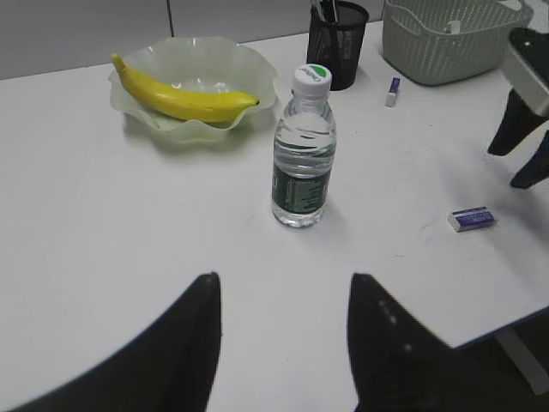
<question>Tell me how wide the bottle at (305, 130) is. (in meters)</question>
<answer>0.06 m.</answer>
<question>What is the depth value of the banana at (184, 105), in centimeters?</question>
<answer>54 cm.</answer>
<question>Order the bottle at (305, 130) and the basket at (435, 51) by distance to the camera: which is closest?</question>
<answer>The bottle.</answer>
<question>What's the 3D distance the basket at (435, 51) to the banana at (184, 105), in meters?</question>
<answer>0.36 m.</answer>
